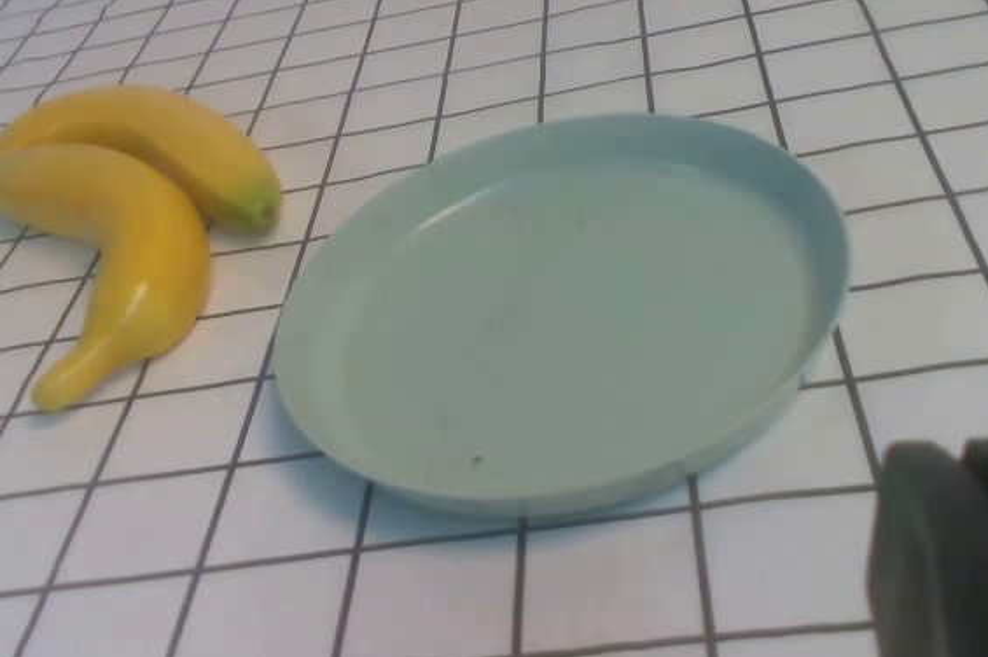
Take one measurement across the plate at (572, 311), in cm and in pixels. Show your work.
Actual size: about 17.9 cm
Edge pixels: (281, 388), (847, 247)
Size in pixels = sqrt((847 - 281)^2 + (388 - 247)^2) = 583 px
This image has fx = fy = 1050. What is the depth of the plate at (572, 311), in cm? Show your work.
Depth = focal length * actual size / size in pixels = 1050 * 17.9 / 583 = 32.2 cm
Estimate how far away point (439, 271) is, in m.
0.374
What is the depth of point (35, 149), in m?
0.448
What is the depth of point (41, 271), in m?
0.436
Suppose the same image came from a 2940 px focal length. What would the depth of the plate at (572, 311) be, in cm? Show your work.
Depth = focal length * actual size / size in pixels = 2940 * 17.9 / 583 = 90.3 cm
